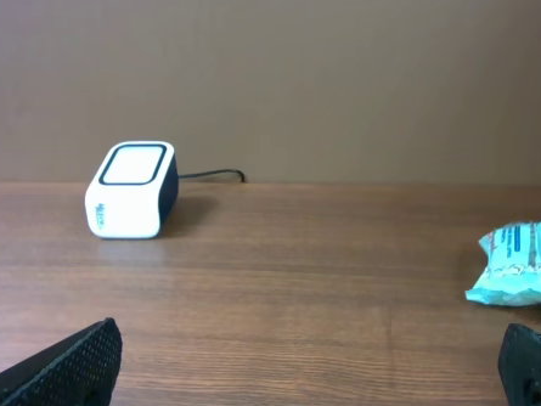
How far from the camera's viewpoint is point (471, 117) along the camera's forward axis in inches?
21.87

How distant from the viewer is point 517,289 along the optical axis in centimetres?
32.6

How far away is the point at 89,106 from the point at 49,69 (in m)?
0.071

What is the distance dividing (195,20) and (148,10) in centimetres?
6.3

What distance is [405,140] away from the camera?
0.585 metres

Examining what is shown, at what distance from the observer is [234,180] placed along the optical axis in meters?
0.652

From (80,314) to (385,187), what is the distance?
0.435 metres

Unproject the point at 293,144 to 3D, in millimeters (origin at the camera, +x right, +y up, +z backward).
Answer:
(37, 91, -610)

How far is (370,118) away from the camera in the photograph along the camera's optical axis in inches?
22.68

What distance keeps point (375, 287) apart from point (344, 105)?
0.292m

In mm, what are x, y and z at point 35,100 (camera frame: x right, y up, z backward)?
(-354, 156, -630)

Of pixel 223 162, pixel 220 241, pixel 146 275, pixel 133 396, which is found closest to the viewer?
pixel 133 396

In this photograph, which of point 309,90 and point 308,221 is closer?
point 308,221

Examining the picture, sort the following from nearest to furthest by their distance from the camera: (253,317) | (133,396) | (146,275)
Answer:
(133,396) → (253,317) → (146,275)

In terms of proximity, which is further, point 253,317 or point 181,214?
point 181,214

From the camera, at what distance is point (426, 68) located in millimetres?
533

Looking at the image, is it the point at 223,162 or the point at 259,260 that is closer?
the point at 259,260

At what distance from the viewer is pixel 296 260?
1.452ft

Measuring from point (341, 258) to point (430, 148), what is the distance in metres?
0.265

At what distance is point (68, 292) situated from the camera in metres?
0.419

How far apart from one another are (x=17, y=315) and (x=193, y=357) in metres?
0.185

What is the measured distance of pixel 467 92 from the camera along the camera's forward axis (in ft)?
1.775

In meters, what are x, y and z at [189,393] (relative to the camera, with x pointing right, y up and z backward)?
(-0.059, -0.141, -0.300)
